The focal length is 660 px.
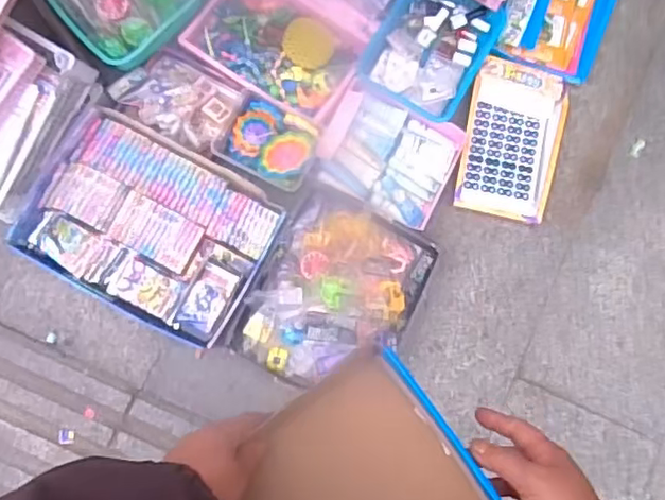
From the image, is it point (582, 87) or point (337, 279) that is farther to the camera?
point (582, 87)

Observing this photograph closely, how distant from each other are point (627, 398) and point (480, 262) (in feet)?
1.190

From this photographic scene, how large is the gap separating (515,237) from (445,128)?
239 millimetres

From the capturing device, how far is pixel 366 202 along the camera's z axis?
1.180 metres

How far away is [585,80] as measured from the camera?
48.66 inches

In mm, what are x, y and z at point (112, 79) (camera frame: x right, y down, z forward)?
(-377, -295, 1168)

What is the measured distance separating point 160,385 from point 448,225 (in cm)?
58.4

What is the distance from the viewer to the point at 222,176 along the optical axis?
1.145 meters

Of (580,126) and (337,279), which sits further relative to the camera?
(580,126)

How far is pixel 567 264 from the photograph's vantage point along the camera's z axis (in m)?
1.205

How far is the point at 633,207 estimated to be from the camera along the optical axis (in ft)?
3.990

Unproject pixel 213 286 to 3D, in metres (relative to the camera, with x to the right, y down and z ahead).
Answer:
(-0.197, 0.060, 1.119)

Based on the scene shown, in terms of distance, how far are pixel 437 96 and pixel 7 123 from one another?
2.299ft

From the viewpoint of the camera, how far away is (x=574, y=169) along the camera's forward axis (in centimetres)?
121.9

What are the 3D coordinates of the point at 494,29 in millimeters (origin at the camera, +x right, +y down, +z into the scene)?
(307, -417, 1226)

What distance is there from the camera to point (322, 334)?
1141 millimetres

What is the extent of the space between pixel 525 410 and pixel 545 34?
705 millimetres

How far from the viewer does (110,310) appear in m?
1.177

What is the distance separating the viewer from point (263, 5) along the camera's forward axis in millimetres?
1196

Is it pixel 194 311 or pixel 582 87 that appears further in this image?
pixel 582 87

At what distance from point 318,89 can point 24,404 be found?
742mm
